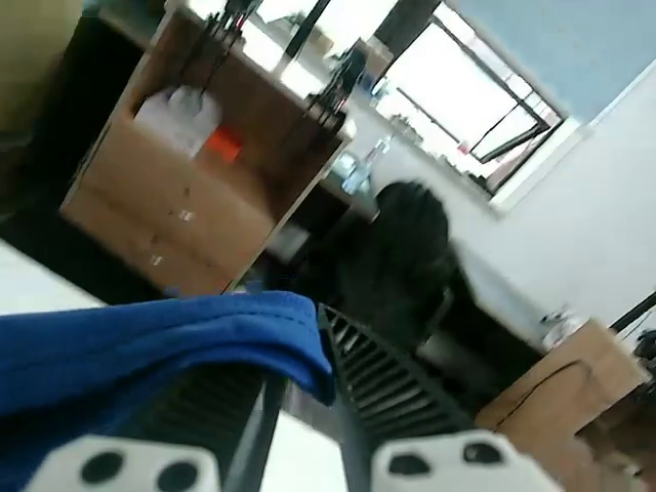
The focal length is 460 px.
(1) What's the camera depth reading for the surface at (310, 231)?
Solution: 210 centimeters
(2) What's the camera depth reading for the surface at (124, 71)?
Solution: 203 centimeters
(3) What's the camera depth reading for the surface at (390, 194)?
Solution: 196 centimeters
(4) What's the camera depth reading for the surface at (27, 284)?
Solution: 53 centimeters
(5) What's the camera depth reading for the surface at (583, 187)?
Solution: 249 centimeters
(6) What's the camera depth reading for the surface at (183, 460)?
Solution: 7 centimeters
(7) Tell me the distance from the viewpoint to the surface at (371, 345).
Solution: 11 centimeters
